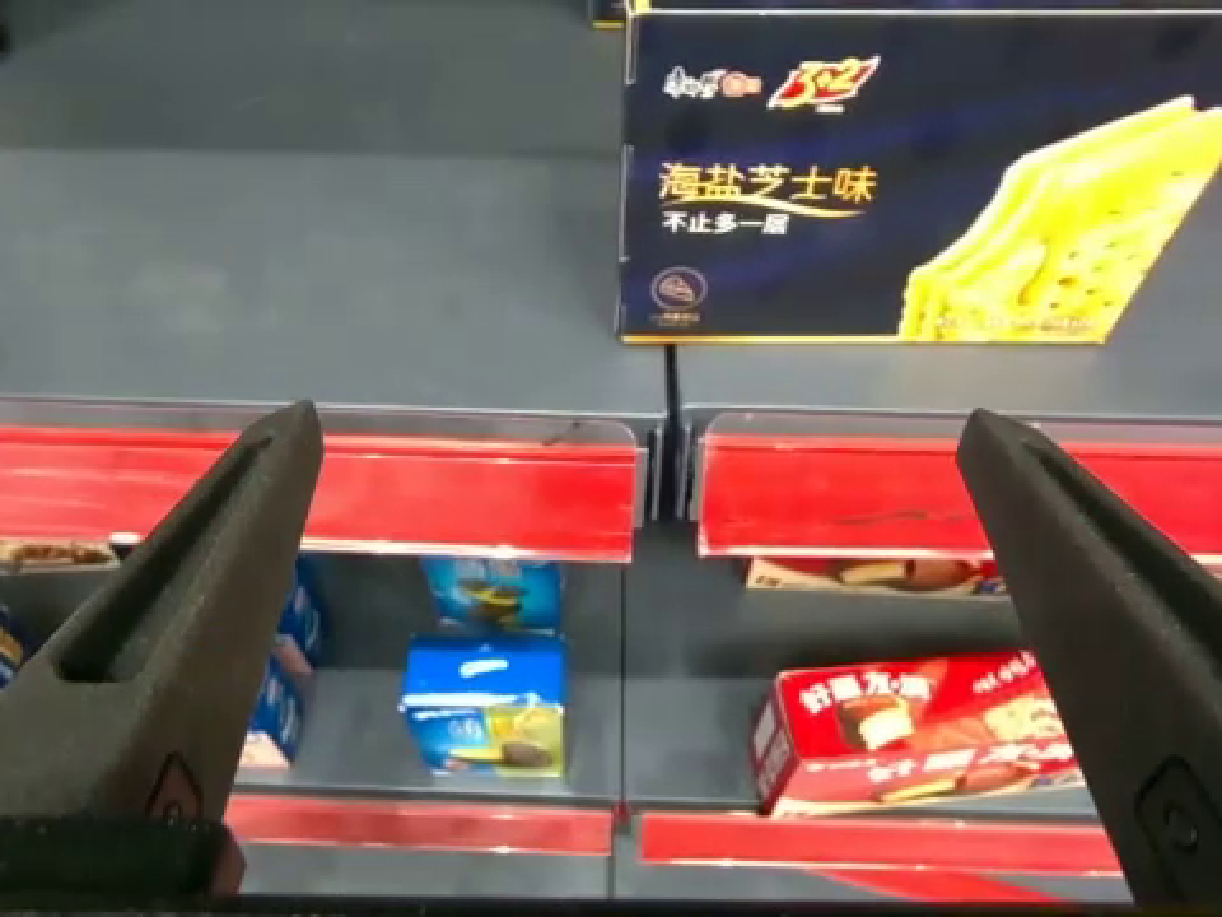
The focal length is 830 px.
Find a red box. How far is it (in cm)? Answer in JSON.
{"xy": [894, 727], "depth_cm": 48.0}
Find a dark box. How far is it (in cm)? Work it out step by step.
Position in the image: (948, 177)
Opposite edges: (623, 171), (1214, 176)
Size in pixels = sqrt((1214 - 623)**2 + (176 - 171)**2) = 591 px
Real size ~ 15.5 cm
Depth = focal length * real size / size in pixels = 830 * 15.5 / 591 = 21.8 cm
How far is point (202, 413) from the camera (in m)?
0.25
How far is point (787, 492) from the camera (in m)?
0.25
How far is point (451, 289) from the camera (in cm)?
28.6
